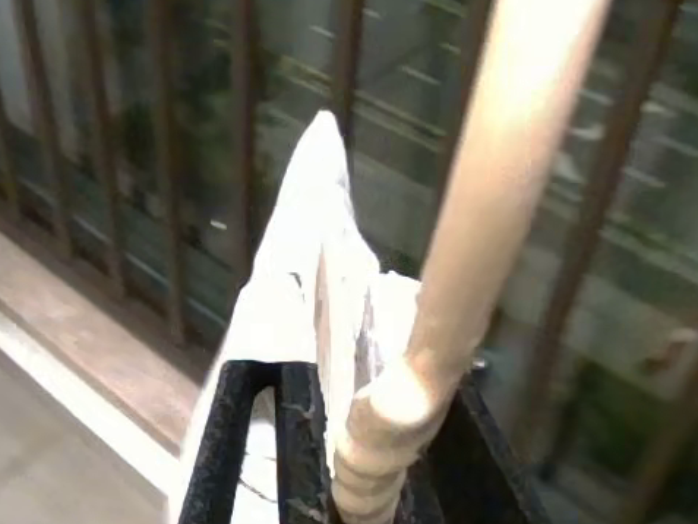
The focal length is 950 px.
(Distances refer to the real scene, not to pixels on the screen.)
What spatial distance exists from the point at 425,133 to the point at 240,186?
11.30 inches

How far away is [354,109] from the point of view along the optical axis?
0.96 metres

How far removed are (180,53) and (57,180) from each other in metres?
0.47

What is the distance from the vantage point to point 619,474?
96.6 centimetres

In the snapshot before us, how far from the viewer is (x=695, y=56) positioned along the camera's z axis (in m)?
0.71

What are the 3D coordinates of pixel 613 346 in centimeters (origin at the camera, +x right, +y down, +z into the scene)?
(23.8, 7.8, 88.9)

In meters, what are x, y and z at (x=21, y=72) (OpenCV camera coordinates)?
(-0.494, -0.284, 1.409)

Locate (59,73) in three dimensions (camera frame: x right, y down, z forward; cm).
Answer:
(-40.9, -26.3, 132.3)

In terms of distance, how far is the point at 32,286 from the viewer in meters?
1.65

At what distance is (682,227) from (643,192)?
4.1 centimetres

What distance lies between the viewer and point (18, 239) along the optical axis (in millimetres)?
1698

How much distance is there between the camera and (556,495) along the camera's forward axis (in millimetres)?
1028

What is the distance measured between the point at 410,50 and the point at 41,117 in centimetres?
74.8

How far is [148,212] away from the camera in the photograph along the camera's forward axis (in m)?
1.35

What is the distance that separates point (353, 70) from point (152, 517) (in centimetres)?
87.3

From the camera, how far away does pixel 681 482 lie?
0.91m

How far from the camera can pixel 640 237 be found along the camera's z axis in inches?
32.19
